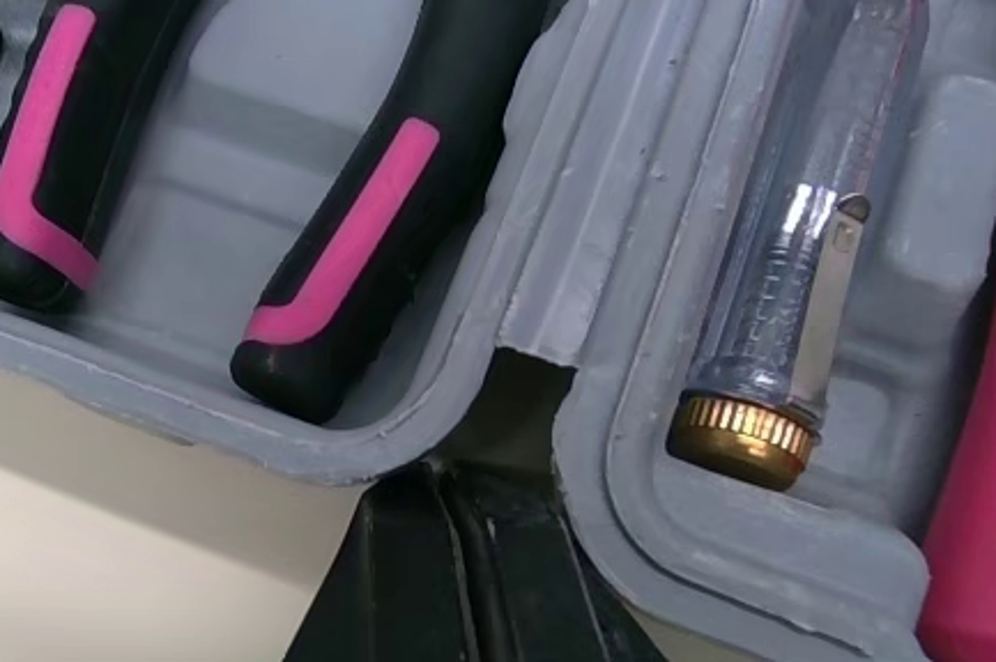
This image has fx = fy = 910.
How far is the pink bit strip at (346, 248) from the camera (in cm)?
9.2
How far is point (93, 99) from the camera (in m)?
0.096
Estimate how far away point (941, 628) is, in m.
0.081
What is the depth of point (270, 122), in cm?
10.2
